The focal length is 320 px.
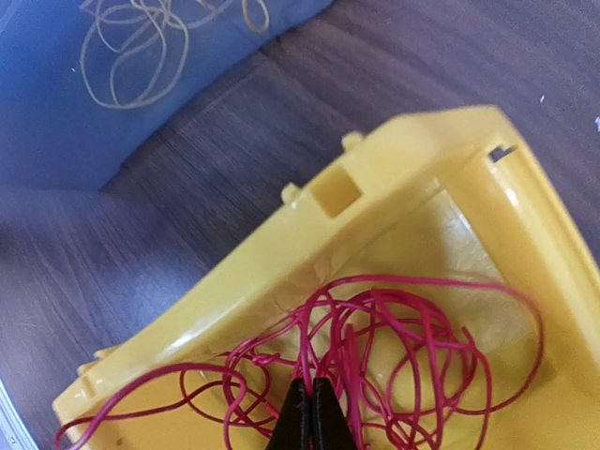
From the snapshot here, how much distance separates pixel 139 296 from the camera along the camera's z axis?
161 mm

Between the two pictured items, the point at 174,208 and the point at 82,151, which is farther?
the point at 82,151

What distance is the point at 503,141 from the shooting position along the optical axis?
7.4 centimetres

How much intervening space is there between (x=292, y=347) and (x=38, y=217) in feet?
0.78

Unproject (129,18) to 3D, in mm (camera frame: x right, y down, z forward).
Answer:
(-123, -144, 168)

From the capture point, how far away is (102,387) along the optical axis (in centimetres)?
6.7

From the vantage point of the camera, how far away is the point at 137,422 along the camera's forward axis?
93 millimetres

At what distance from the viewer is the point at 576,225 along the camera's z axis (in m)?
0.10

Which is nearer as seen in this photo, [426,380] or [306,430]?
[306,430]

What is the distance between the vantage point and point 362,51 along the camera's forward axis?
13.0 centimetres

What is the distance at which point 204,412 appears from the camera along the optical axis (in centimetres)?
12.0

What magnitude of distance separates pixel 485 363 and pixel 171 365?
0.370 feet

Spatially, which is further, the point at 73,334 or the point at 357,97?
the point at 73,334

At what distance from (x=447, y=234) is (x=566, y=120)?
79 millimetres

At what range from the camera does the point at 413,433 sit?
108 mm

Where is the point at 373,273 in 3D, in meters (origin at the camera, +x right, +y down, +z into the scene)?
(0.026, 0.019, 0.118)

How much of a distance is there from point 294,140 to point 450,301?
0.09 m

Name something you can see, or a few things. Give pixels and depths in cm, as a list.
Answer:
- yellow bin (282, 272): 5.5 cm
